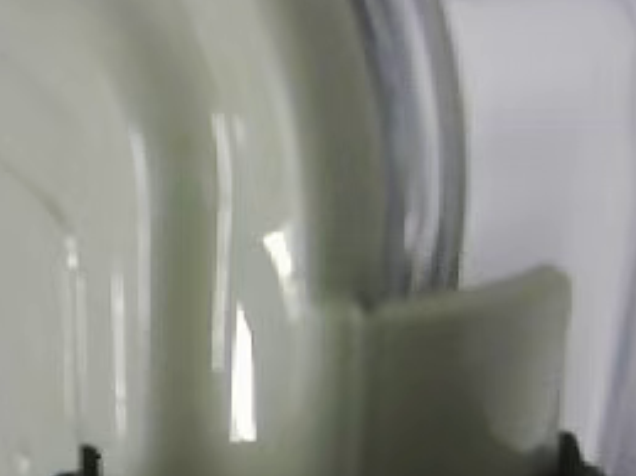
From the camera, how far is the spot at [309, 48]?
86 mm
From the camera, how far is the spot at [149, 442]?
97 mm
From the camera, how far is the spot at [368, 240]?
85 mm
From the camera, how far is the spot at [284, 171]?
86 mm
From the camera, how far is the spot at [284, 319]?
87 mm
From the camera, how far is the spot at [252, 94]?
88 mm
